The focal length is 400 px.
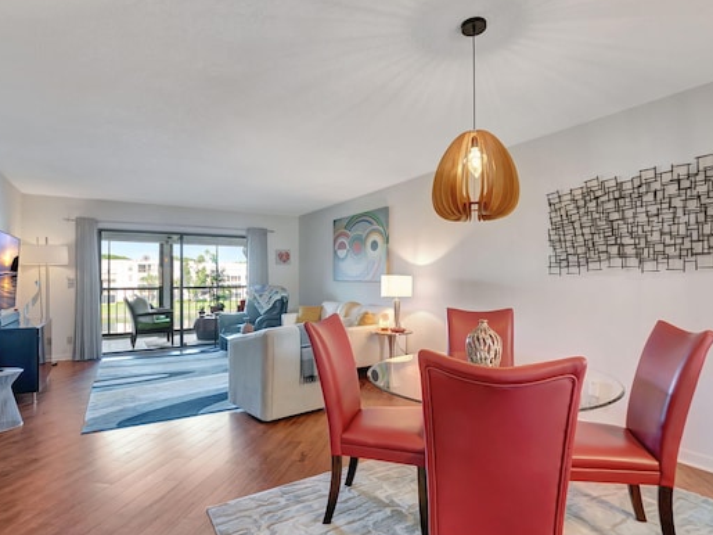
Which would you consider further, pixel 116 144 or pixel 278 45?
pixel 116 144

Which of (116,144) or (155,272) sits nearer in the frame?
(116,144)

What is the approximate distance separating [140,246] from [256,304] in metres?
2.28

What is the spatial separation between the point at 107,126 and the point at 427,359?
3247 mm

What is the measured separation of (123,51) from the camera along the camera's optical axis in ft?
7.12

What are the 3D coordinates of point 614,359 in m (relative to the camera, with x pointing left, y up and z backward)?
(-1.93, -0.69, -2.98)

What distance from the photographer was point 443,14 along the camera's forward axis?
184cm

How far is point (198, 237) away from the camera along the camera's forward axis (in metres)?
7.43

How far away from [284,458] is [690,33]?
339 cm

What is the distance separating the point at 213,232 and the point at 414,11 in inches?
248

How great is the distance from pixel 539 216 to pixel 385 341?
2.31 meters

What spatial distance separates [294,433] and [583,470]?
2167 millimetres

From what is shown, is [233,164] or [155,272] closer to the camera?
[233,164]

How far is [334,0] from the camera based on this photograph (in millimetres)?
1749

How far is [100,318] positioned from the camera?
21.0ft

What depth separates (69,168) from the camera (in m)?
4.53

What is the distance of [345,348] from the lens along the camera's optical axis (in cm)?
236

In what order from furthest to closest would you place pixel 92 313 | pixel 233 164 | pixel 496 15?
pixel 92 313, pixel 233 164, pixel 496 15

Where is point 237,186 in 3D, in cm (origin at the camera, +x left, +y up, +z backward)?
(158, 108, -544)

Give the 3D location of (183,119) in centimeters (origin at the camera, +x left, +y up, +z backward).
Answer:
(132, 112, -311)

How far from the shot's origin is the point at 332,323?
240cm

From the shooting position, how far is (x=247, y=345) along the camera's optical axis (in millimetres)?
3643

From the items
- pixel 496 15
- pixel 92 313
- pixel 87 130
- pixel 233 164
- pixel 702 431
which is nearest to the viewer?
pixel 496 15
